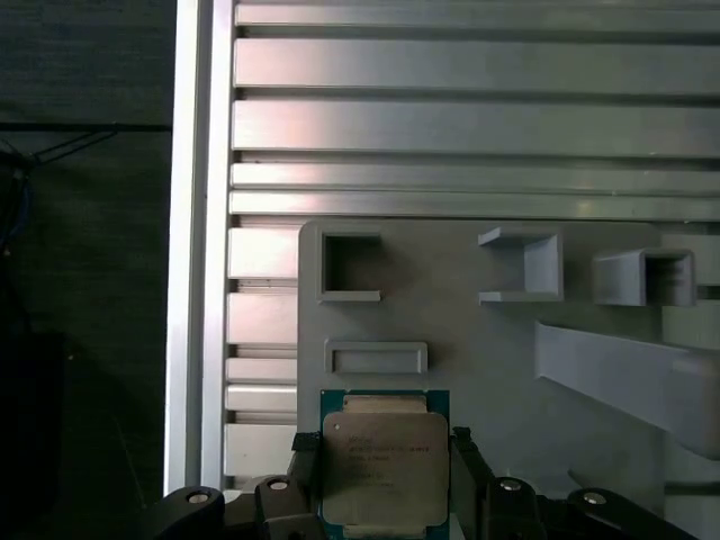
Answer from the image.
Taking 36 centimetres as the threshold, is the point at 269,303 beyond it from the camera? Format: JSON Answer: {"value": false}
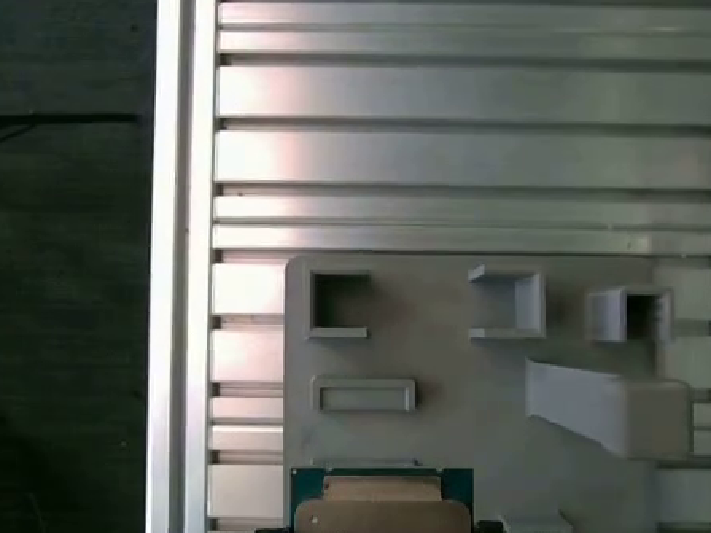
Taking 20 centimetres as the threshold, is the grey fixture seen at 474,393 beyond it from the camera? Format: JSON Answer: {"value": true}
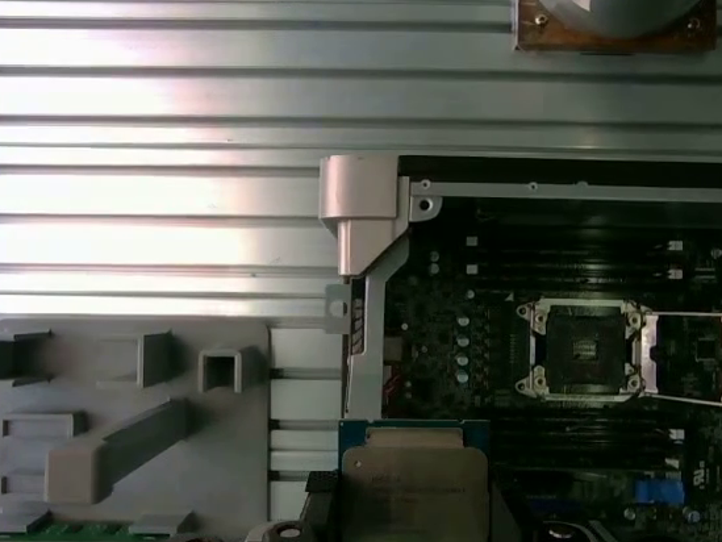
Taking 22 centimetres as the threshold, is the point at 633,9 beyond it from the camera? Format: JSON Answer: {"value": true}
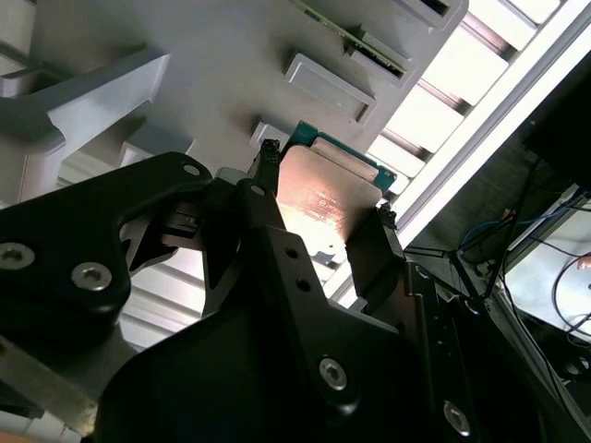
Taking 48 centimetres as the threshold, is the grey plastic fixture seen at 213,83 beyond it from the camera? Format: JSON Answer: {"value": false}
